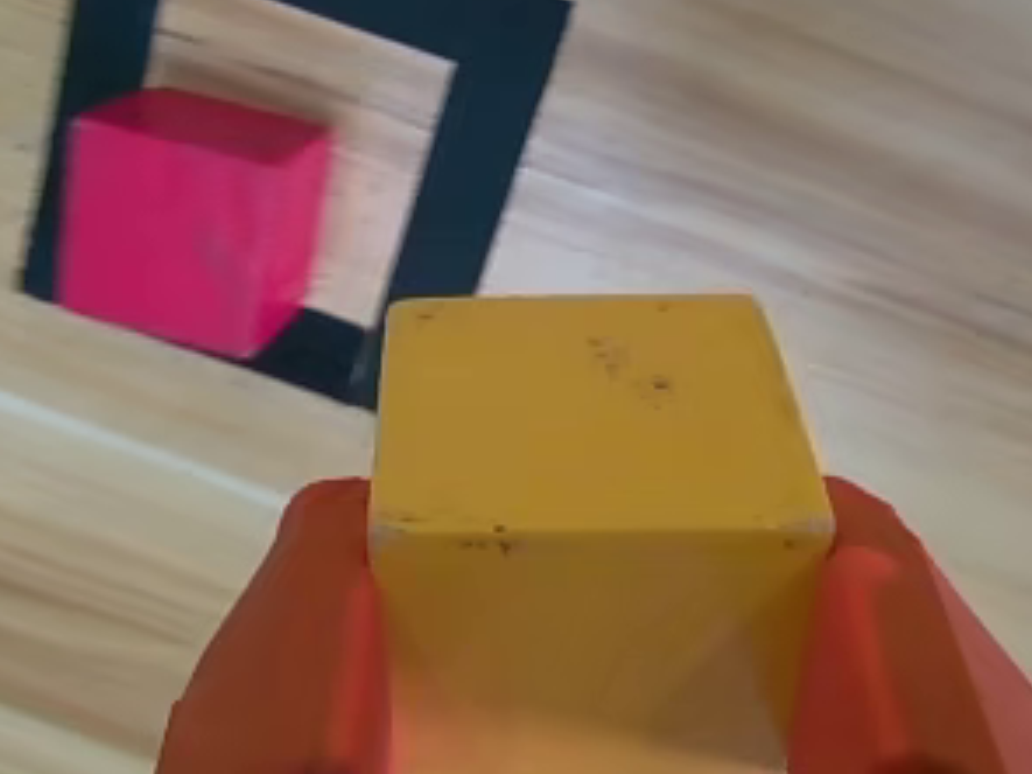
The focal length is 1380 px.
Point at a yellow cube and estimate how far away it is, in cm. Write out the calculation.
Position in the image: (603, 516)
Opposite edges: (372, 558), (820, 558)
Size in pixels = 820 − 372 = 448 px
Real size ≈ 3.9 cm
Depth = focal length × real size ÷ size in pixels = 1380 × 3.9 ÷ 448 = 12.0 cm
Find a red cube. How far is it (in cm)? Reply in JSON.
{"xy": [190, 201], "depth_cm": 25.8}
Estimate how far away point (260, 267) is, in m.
0.263
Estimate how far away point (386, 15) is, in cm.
28.1
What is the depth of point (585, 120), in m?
0.284
